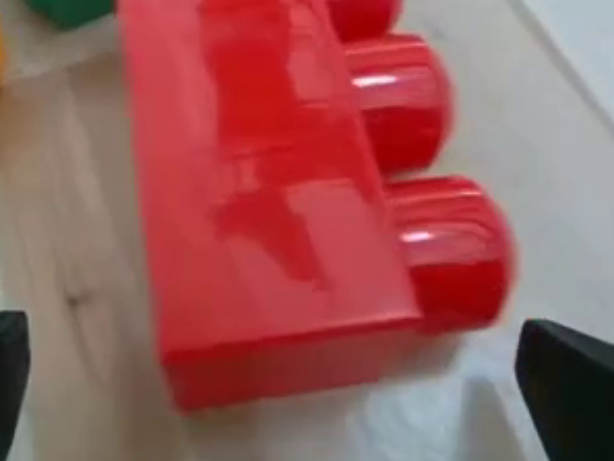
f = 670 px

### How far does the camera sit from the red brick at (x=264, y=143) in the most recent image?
Approx. 106 mm

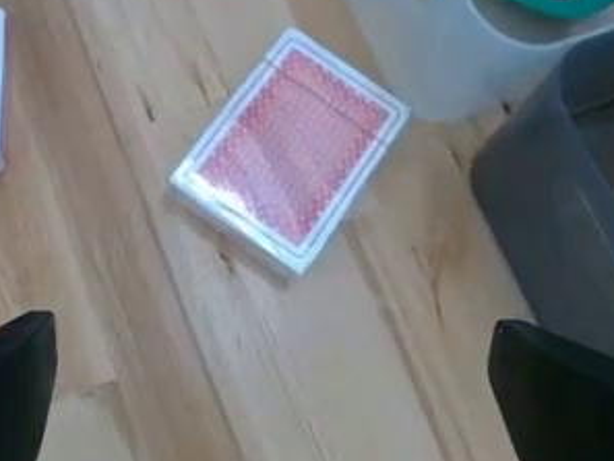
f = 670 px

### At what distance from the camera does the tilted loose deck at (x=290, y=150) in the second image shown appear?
Approx. 282 mm

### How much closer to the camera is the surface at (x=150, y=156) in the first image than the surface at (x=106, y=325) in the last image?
158 mm

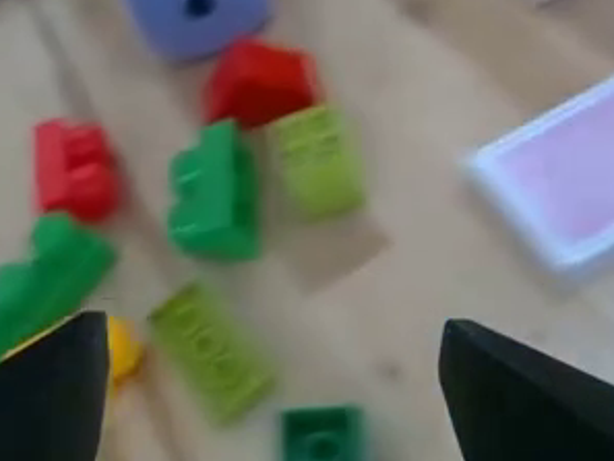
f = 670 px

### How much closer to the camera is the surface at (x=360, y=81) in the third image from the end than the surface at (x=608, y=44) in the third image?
219 mm

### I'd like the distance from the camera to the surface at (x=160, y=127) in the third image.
Approx. 390 mm

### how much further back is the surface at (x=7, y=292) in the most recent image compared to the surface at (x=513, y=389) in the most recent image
Approx. 217 mm

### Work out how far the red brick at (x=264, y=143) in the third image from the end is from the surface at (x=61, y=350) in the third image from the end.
Approx. 56 mm

